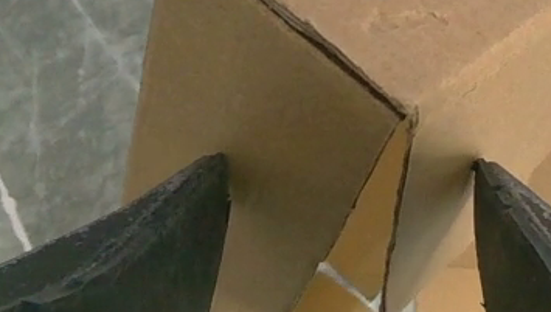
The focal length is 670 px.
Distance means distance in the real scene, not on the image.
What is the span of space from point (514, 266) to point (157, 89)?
3.75 inches

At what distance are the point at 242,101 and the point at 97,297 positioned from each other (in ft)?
0.21

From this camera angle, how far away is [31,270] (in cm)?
9.1

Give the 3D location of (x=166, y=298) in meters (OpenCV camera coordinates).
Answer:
(-0.016, 0.022, 0.110)

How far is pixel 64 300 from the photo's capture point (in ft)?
0.26

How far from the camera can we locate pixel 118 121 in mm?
398

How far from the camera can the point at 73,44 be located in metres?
0.39

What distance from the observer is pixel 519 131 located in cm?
16.5

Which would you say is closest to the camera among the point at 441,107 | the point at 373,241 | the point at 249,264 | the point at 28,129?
the point at 441,107

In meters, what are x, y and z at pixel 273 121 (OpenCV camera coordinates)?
(0.000, -0.007, 0.137)

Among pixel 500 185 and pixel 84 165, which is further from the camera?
pixel 84 165

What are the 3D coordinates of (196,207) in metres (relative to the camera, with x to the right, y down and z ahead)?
(-0.014, 0.009, 0.125)

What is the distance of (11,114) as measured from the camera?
0.36 metres

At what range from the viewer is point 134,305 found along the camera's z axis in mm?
96

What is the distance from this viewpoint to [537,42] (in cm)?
13.8

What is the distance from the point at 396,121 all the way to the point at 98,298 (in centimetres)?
5.5

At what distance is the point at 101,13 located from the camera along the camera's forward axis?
401mm

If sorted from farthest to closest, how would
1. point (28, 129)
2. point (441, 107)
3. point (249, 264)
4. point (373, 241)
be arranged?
point (28, 129)
point (249, 264)
point (373, 241)
point (441, 107)

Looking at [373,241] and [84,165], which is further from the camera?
[84,165]

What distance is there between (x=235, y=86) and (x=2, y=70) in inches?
10.18

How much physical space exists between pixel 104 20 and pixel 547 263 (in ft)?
1.17

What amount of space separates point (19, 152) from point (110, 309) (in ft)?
0.97

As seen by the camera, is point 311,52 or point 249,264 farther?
point 249,264
